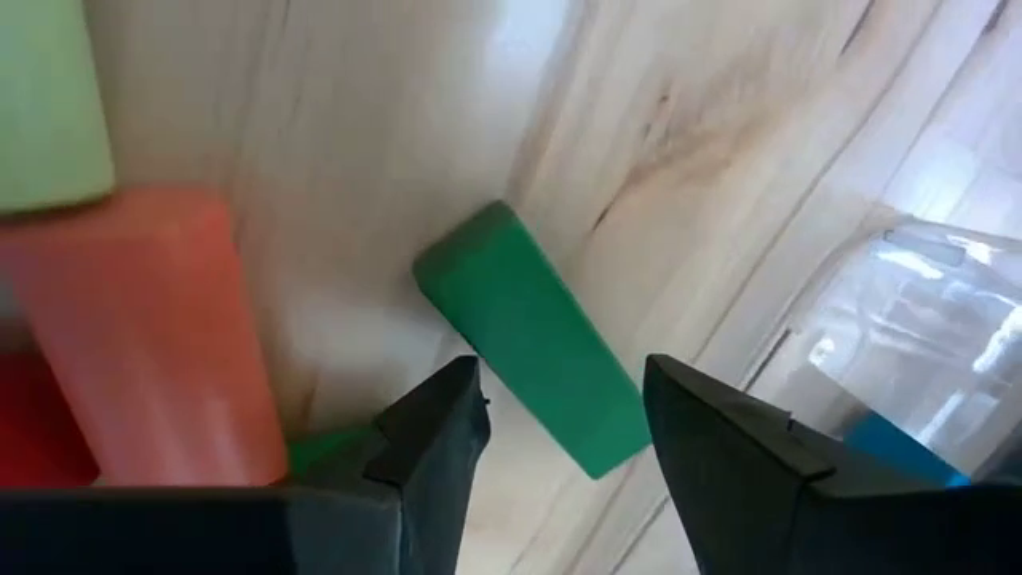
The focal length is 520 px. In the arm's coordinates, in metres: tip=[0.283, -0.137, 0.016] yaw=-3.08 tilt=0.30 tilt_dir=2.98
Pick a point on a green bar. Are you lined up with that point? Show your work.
Green bar: pixel (535, 339)
Spot straight below the gripper: (561, 365)
Error right in the picture ≈ -0.007 m
Error up in the picture ≈ 0.007 m
Picture right, in the arm's axes = (cos(yaw), sin(yaw)) = (cos(-3.08), sin(-3.08)) = (-0.998, -0.062)
Picture up, in the arm's axes = (-sin(yaw), cos(yaw)) = (0.062, -0.998)
Move = error right × picture right + error up × picture up = -0.007 × (-0.998, -0.062) + 0.007 × (0.062, -0.998) = (0.007, -0.007) m
New position = tip + move = (0.283, -0.137) + (0.007, -0.007) = (0.290, -0.144) m
Distance to move = √(0.007² + (-0.007)²) = 0.010 m
Lined up (within 0.02 m)? 0.010 < 0.02, so yes
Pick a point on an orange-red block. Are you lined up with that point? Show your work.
Orange-red block: pixel (152, 326)
Spot straight below the gripper: (561, 365)
Error right in the picture ≈ -0.071 m
Error up in the picture ≈ 0.025 m
Picture right, in the arm's axes = (cos(yaw), sin(yaw)) = (cos(-3.08), sin(-3.08)) = (-0.998, -0.062)
Picture up, in the arm's axes = (-sin(yaw), cos(yaw)) = (0.062, -0.998)
Move = error right × picture right + error up × picture up = -0.071 × (-0.998, -0.062) + 0.025 × (0.062, -0.998) = (0.072, -0.021) m
New position = tip + move = (0.283, -0.137) + (0.072, -0.021) = (0.355, -0.158) m
Distance to move = √(0.072² + (-0.021)²) = 0.075 m
Lined up (within 0.02 m)? 0.075 ≥ 0.02, so no
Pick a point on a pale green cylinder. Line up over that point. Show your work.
Pale green cylinder: pixel (47, 104)
Spot straight below the gripper: (561, 365)
Error right in the picture ≈ -0.076 m
Error up in the picture ≈ 0.057 m
Picture right, in the arm's axes = (cos(yaw), sin(yaw)) = (cos(-3.08), sin(-3.08)) = (-0.998, -0.062)
Picture up, in the arm's axes = (-sin(yaw), cos(yaw)) = (0.062, -0.998)
Move = error right × picture right + error up × picture up = -0.076 × (-0.998, -0.062) + 0.057 × (0.062, -0.998) = (0.079, -0.052) m
New position = tip + move = (0.283, -0.137) + (0.079, -0.052) = (0.362, -0.189) m
Distance to move = √(0.079² + (-0.052)²) = 0.095 m
Lined up already (within 0.02 m)? 0.095 ≥ 0.02, so no
